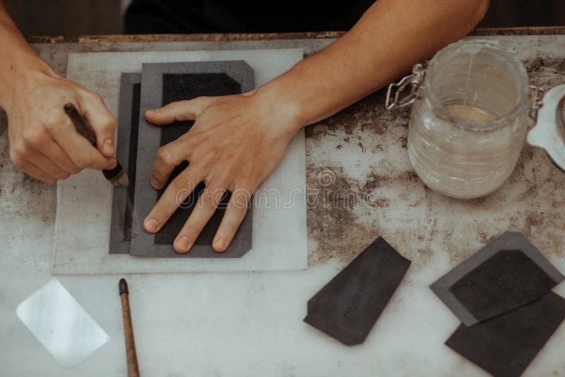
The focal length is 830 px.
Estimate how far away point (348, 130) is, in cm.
95.0
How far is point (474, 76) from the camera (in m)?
0.87
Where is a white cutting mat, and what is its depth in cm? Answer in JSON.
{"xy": [97, 193], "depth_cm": 92.4}
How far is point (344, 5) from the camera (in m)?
1.08
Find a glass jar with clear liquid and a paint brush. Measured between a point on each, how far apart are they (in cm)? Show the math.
Glass jar with clear liquid: pixel (466, 118), depth ~ 82.0 cm
Paint brush: pixel (90, 136), depth ~ 83.2 cm
Difference across the image ~ 37.4 cm
Depth difference = 83.2 - 82.0 = 1.2 cm
Distance = sqrt(difference across the image**2 + depth difference**2) = sqrt(37.4**2 + 1.2**2) = 37.4 cm
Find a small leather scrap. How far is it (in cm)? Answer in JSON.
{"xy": [357, 294], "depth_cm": 87.6}
